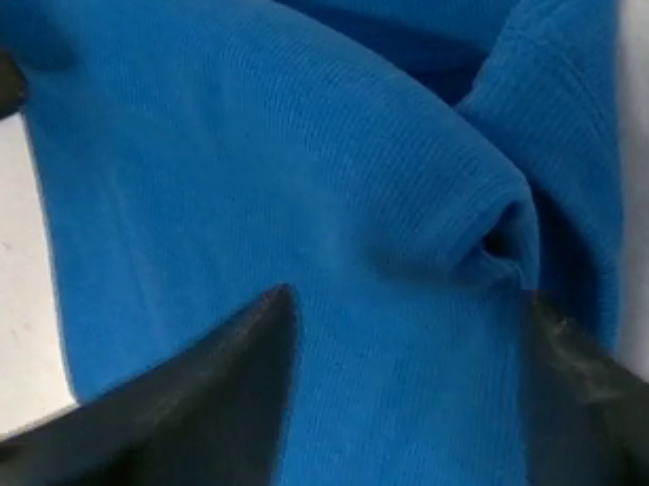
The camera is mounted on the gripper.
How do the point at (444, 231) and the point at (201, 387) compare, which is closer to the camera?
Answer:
The point at (201, 387)
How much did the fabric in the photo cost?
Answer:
The photo can't show what the fabric cost, so I can't tell.
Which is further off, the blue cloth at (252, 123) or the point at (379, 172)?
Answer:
The blue cloth at (252, 123)
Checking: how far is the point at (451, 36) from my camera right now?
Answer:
7.7 in
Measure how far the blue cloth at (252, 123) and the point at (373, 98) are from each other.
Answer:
1.4 in
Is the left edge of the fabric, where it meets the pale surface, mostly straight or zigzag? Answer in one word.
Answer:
Straight
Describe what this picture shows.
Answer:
A close-up of a ribbed blue cloth, folded and creased on a pale surface, with dark, blurry gripper fingers reaching in from the bottom corners.
